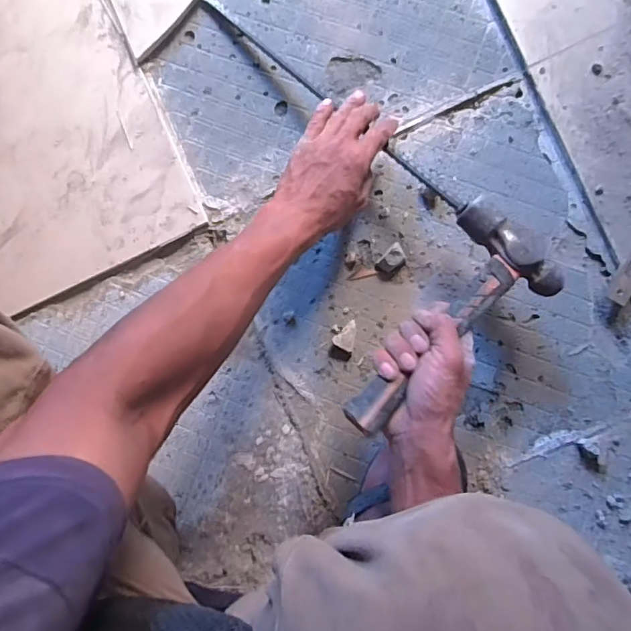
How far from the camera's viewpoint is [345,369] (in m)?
0.57

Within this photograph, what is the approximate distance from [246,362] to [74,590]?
38.9 cm

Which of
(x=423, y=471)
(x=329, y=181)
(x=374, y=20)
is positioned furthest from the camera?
(x=374, y=20)

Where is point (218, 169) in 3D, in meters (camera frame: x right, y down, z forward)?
(-0.114, -0.172, 0.584)

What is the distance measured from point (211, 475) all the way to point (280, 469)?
3.30 inches

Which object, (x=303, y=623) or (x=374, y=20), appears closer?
(x=303, y=623)

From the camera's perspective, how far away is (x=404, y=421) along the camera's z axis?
1.380 ft

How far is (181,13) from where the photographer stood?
0.57m

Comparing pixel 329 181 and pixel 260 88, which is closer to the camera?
pixel 329 181

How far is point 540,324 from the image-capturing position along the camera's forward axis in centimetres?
55.0

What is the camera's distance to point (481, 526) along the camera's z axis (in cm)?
18.3

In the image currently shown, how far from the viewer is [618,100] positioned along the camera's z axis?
52.7 cm

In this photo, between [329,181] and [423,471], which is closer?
[423,471]

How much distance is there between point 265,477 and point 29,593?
41.3 cm

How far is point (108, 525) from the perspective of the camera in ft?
0.75

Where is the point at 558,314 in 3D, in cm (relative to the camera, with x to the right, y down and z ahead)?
(27.0, -0.1, 54.8)

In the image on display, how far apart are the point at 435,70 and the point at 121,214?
0.40 meters

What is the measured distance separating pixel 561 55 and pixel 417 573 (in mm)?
569

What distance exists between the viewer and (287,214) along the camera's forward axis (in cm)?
44.9

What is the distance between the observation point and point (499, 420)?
55.6 cm

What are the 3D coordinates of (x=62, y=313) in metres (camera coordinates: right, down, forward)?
(-0.309, -0.002, 0.603)

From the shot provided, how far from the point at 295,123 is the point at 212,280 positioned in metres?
0.29

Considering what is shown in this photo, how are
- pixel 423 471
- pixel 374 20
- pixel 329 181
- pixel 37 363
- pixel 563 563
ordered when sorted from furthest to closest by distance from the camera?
pixel 374 20 → pixel 329 181 → pixel 423 471 → pixel 37 363 → pixel 563 563
